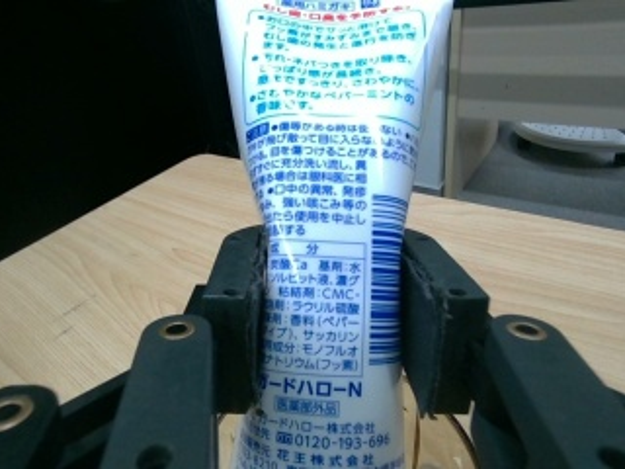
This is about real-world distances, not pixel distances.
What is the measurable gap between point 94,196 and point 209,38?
0.582 metres

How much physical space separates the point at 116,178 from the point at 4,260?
0.904 m

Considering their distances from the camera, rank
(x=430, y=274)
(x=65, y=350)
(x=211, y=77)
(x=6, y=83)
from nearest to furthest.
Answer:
(x=430, y=274)
(x=65, y=350)
(x=6, y=83)
(x=211, y=77)

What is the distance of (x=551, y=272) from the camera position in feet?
1.023

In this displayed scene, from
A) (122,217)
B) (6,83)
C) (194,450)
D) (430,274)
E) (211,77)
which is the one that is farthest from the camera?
(211,77)

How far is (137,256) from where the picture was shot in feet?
1.263

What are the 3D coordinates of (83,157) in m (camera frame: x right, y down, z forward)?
(-0.641, -0.216, 1.143)

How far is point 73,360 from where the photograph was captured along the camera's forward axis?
28.7 centimetres

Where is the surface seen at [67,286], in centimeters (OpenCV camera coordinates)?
(-21.6, 4.6, 35.9)

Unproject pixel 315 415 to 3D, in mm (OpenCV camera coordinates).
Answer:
(0, 36, 84)

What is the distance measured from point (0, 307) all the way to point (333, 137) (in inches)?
15.04

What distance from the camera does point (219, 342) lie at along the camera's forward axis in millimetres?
75

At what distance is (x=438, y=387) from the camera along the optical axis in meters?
0.079

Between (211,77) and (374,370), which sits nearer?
(374,370)

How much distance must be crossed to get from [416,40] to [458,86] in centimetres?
128.0

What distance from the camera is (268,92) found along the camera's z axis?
0.093 m

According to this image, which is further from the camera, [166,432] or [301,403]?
[301,403]

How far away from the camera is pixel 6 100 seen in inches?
37.55

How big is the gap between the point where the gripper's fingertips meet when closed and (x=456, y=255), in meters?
0.252

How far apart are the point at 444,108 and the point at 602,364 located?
46.33 inches

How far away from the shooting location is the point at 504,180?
156.2 cm

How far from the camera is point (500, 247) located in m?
0.342

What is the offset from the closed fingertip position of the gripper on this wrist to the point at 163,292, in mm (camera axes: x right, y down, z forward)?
(-124, 39, 227)

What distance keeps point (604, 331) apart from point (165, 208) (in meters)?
0.401

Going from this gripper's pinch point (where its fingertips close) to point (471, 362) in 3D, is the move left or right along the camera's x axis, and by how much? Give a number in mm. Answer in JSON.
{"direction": "right", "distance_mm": 26}

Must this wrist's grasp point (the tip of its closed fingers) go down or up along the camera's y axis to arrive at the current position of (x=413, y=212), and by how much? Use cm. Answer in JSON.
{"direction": "up", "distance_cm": 2.9}

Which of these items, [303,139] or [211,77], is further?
[211,77]
